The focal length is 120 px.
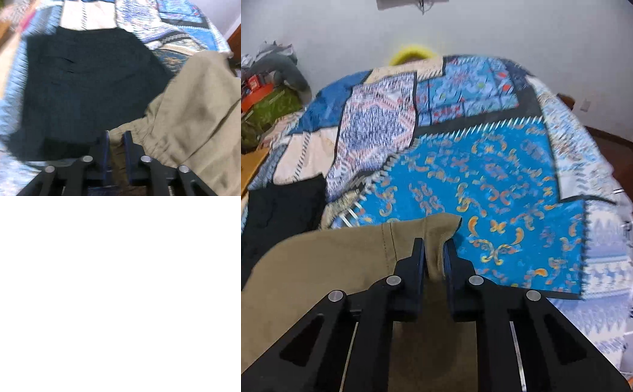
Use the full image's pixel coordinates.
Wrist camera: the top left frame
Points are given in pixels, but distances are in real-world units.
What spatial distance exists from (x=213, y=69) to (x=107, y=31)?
23.4cm

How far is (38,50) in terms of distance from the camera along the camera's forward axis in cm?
18.5

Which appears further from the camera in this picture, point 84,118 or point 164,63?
point 164,63

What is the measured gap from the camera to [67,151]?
0.134 metres

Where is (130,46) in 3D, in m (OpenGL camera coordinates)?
(0.020, 0.103, -0.233)

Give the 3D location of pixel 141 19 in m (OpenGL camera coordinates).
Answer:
(0.067, 0.245, -0.327)

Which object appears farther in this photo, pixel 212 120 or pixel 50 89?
pixel 50 89

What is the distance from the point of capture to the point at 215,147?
0.092 metres

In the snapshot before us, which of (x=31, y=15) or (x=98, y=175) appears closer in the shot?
(x=98, y=175)

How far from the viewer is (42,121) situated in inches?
5.36

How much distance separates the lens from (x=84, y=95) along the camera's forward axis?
0.565 feet

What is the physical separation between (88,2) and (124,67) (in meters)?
0.265

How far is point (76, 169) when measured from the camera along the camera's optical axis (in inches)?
2.46

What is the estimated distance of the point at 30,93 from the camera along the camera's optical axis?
152 millimetres

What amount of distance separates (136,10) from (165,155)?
40.8cm

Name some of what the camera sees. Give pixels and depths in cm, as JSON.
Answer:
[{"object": "khaki pants", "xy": [197, 115], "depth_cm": 11.2}]

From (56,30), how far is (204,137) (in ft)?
1.006

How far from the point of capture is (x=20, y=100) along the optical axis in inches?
5.67
